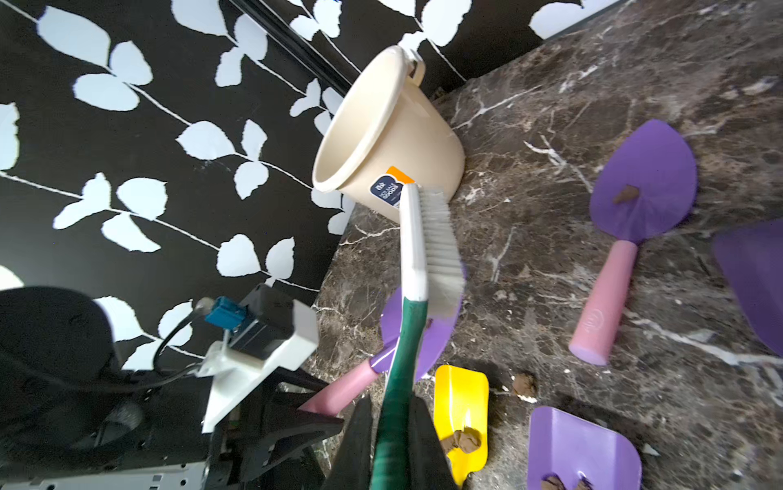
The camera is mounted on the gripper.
How far ahead of the fingertips is the square purple trowel at column 575, row 450, measured along the gripper's pointing direction? Give it in m.
About 0.064 meters.
Compute the up-down displacement of the bucket at column 390, row 143 from the gripper's pointing axis in the gripper's own frame. Give it in m.
Up: 0.046 meters.
Is the square purple trowel at column 575, row 450 left or right of the robot hand?
Right.
Quick check: fingertips to the purple pointed trowel at column 642, row 198, along the approach axis, how far? Give it in m.
About 0.179 meters.
Give me the depth of the bucket at column 390, row 143. Give it in m.
About 0.350 meters.
